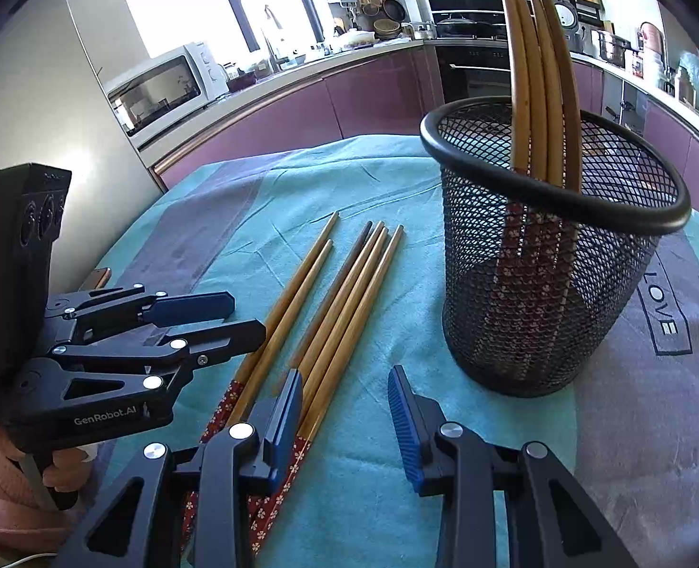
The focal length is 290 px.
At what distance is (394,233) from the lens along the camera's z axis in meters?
0.180

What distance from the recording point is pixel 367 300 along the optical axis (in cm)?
14.9

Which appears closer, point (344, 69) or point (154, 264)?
point (154, 264)

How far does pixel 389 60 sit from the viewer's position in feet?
4.148

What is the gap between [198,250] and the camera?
23.6cm

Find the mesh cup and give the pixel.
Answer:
[550, 280]

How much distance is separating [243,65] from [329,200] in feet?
4.600

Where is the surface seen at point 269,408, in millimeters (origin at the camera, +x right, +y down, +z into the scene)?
(-27, 41, 88)

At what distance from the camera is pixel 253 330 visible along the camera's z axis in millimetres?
133

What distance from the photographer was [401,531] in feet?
0.250

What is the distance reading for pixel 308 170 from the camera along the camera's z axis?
0.263 metres

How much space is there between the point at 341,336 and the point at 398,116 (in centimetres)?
171.4

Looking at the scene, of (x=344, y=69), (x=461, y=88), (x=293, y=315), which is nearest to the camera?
(x=293, y=315)

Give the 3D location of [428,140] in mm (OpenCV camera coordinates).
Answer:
(20, -36, 65)

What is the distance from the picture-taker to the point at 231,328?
4.95 inches

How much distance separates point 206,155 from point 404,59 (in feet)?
5.043

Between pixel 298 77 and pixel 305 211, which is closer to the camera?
pixel 305 211

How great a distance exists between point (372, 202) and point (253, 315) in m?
0.118
